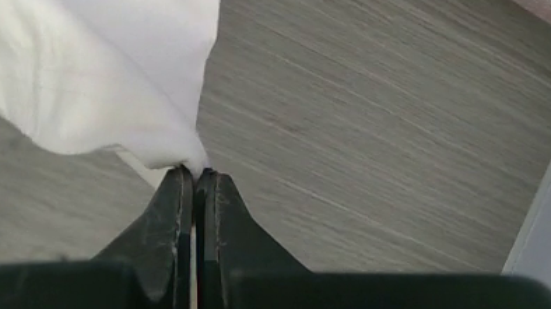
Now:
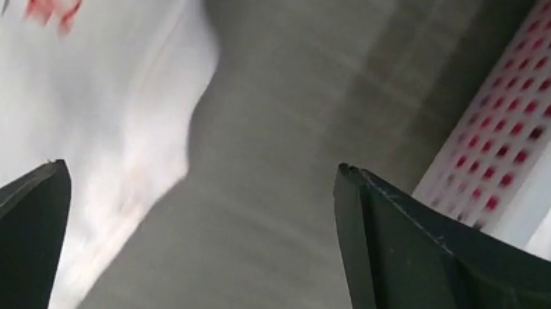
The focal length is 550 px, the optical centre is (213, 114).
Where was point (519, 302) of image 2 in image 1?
on the gripper
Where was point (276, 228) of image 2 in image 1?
out of view
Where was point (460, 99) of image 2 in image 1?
out of view
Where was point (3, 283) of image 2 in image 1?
on the gripper
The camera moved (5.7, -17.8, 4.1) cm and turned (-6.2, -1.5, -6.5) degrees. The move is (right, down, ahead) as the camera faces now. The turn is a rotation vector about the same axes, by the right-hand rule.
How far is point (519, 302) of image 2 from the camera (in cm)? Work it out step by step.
Match in image 1: it moves with the camera, so can't triangulate
Depth ~ 6.5 cm
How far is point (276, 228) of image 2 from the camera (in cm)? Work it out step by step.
Match in image 1: out of view, so can't triangulate
Depth ~ 28.0 cm
